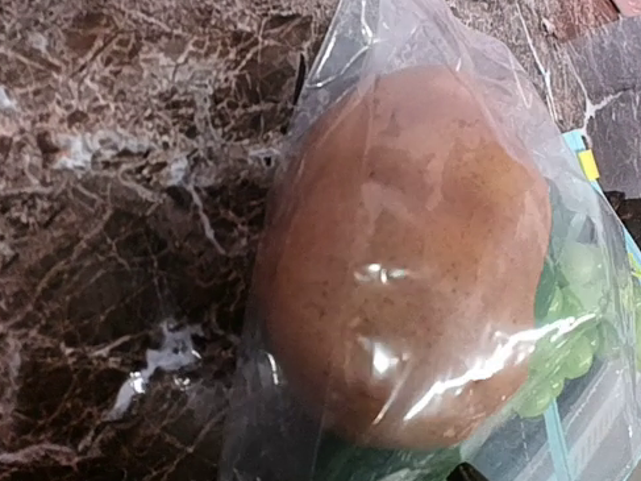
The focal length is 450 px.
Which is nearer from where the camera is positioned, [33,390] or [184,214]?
[33,390]

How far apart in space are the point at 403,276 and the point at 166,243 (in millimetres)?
57

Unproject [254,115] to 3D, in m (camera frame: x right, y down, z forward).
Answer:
(-0.018, -0.034, 0.119)

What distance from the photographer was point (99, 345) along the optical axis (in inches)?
3.70

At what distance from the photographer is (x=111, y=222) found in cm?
9.7

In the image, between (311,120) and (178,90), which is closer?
(178,90)

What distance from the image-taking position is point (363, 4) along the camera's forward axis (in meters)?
0.142

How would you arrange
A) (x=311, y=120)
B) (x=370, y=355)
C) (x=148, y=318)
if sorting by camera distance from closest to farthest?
(x=370, y=355), (x=148, y=318), (x=311, y=120)

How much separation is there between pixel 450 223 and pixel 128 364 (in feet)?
0.259

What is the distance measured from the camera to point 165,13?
104 mm

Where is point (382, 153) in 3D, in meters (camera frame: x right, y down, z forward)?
(0.012, -0.017, 0.088)

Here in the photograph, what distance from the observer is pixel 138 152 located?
101 mm

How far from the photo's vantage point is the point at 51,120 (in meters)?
0.088

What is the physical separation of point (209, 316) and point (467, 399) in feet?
0.213

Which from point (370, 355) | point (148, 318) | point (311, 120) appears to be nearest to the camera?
point (370, 355)

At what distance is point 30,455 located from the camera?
8.2 centimetres

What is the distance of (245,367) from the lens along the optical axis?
11.6 centimetres

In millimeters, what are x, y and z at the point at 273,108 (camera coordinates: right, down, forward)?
(-13, -37, 122)

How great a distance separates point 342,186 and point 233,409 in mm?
67

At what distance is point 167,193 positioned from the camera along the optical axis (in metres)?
0.105

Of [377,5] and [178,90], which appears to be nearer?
[178,90]

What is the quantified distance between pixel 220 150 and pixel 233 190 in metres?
0.011

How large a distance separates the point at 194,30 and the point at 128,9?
0.019 metres
